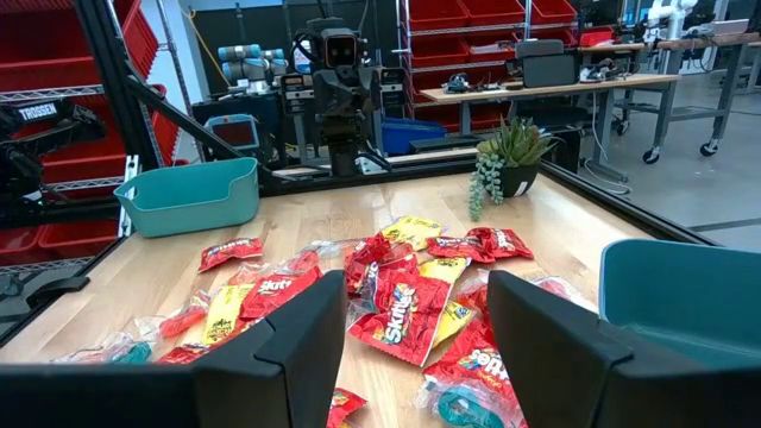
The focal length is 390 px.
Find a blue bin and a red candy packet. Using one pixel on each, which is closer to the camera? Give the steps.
Blue bin: pixel (170, 212), depth ≈ 58.0 cm
Red candy packet: pixel (244, 247), depth ≈ 51.1 cm
Depths: 51.1 < 58.0
Answer: red candy packet
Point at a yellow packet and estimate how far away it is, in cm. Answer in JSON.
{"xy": [231, 295], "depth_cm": 39.4}
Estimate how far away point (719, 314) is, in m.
0.29
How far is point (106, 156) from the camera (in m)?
1.70
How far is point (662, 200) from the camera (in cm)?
216.2
